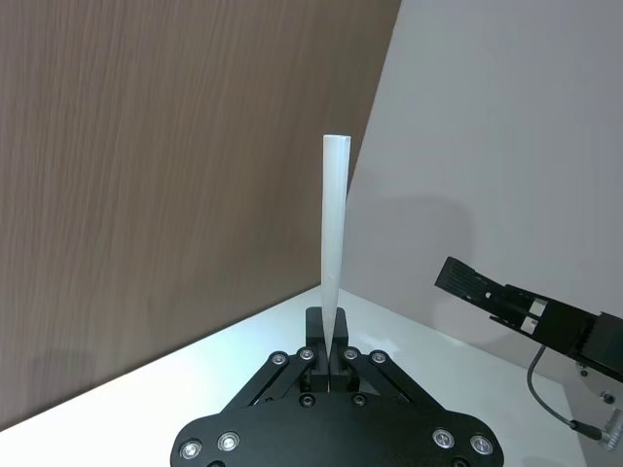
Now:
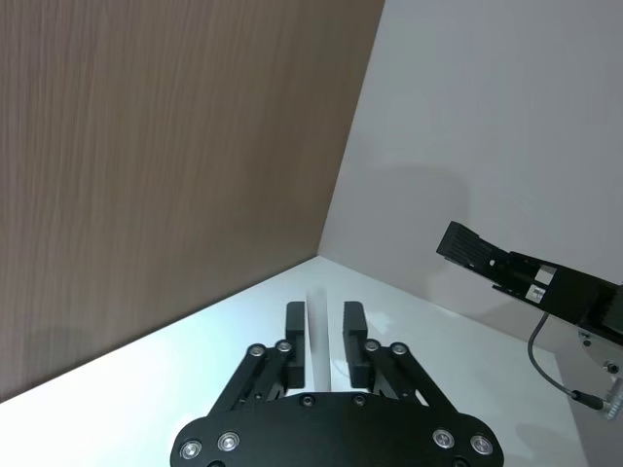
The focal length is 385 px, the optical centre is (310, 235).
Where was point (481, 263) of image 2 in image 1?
[477, 295]
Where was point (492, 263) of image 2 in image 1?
[487, 295]
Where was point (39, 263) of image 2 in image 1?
[62, 289]
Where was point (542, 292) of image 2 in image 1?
[535, 323]
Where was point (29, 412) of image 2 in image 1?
[45, 433]
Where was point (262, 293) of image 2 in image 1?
[269, 319]
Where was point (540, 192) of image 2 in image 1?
[542, 222]
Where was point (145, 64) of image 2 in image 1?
[167, 106]
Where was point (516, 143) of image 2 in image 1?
[517, 175]
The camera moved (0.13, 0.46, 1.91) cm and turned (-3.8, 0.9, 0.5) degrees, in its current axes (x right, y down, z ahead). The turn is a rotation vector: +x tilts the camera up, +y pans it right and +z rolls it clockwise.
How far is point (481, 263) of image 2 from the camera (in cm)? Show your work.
Match in image 1: (477, 295)
Lens distortion: small
Corrected for the turn = (477, 295) rotated by (3.8, -0.9, -0.5) degrees = (469, 267)
Disparity in x = 469 − 481 = -12 px
Pixels from centre = 469 − 310 = 159 px
Depth = (focal length × move right − pixels from centre × move ahead) ÷ disparity = (385 × 0.13 − 159 × 1.91) ÷ (-12) = (50.05 − 303.69) ÷ (-12) = -253.64 ÷ (-12) = 21.1 cm
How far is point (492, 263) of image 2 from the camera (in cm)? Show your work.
Match in image 1: (487, 295)
Lens distortion: small
Corrected for the turn = (487, 295) rotated by (3.8, -0.9, -0.5) degrees = (479, 267)
Disparity in x = 479 − 492 = -13 px
Pixels from centre = 479 − 310 = 169 px
Depth = (focal length × move right − pixels from centre × move ahead) ÷ disparity = (385 × 0.13 − 169 × 1.91) ÷ (-13) = (50.05 − 322.79) ÷ (-13) = -272.74 ÷ (-13) = 21.0 cm
